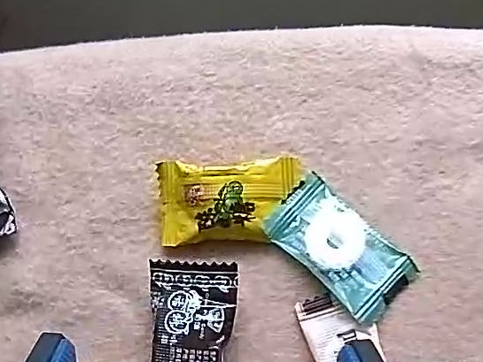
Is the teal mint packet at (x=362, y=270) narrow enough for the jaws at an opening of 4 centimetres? yep
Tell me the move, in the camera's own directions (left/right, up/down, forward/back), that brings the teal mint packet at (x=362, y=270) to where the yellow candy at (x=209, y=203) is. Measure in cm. 4.6 centimetres to the left / 2.0 centimetres up / 1.3 centimetres forward
